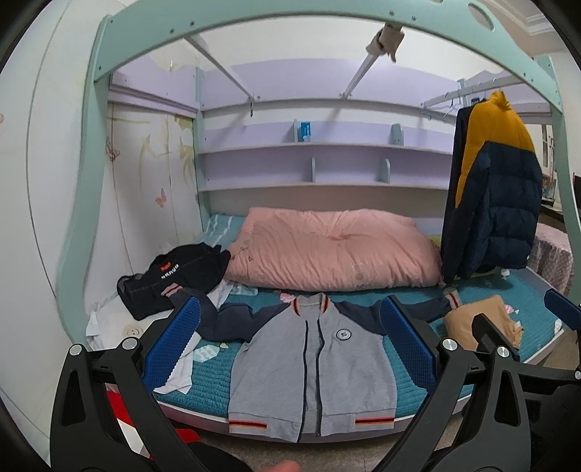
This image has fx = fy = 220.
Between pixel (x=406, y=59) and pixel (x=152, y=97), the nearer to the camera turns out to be pixel (x=152, y=97).
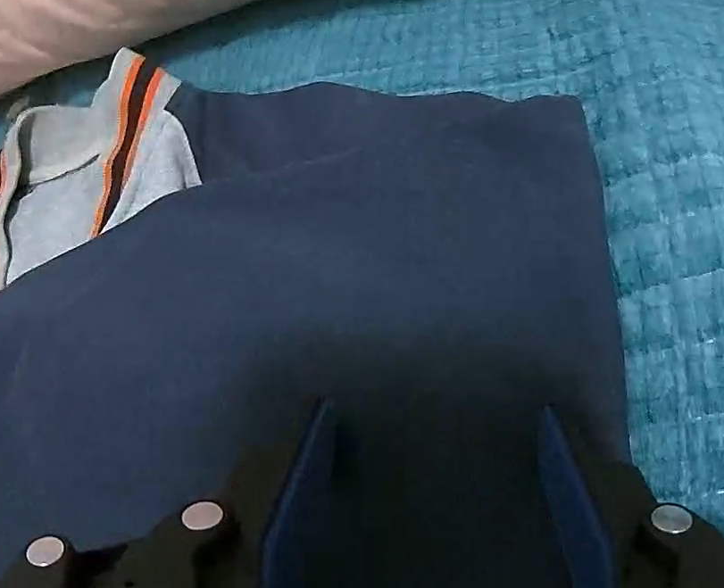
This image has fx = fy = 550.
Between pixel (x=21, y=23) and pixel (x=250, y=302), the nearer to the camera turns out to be pixel (x=250, y=302).
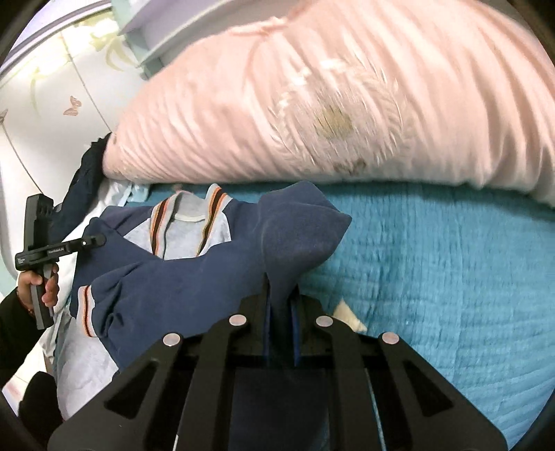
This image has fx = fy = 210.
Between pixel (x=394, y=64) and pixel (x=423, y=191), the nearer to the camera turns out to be pixel (x=394, y=64).
